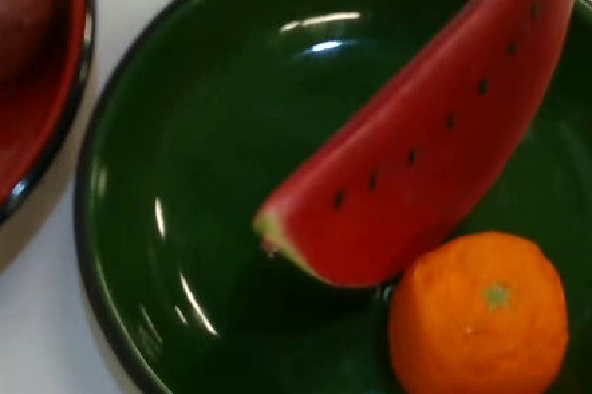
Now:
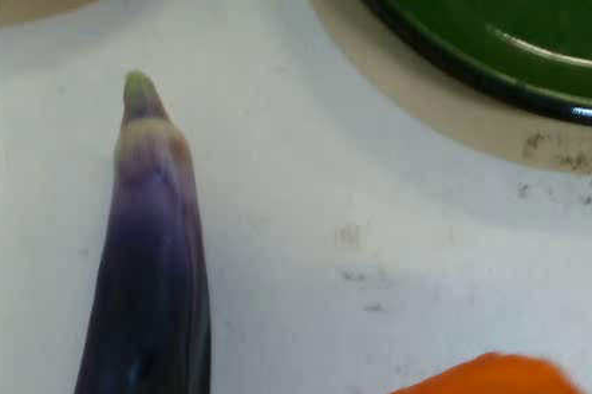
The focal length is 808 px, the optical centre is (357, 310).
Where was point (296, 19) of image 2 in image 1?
[83, 369]
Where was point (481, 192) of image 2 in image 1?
out of view
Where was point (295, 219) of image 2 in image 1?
out of view
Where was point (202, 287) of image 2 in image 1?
out of view
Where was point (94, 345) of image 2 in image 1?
out of view
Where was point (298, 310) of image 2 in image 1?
out of view
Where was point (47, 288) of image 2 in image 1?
out of view
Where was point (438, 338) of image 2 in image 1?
out of view
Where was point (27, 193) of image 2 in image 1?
out of view
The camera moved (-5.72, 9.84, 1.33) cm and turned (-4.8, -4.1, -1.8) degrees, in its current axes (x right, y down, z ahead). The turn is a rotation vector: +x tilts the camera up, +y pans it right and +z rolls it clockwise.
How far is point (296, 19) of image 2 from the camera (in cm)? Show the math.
In image 1: (83, 369)
Lens distortion: small
Without the rotation = (83, 369) rotated by (4.8, 4.1, 1.8) degrees = (146, 293)
Parallax in y = 293 - 19 = 274 px
Pixels from centre = 293 - 310 = -17 px
Depth = (focal length * move down - pixels from centre * move ahead) / parallax = (808 * 9.84 - (-17) * 1.33) / 274 = (7950.72 - (-22.61)) / 274 = 7973.33 / 274 = 29.1 cm
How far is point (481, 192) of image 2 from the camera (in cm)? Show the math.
In image 1: out of view, so can't triangulate
Depth by eye: about 27.8 cm
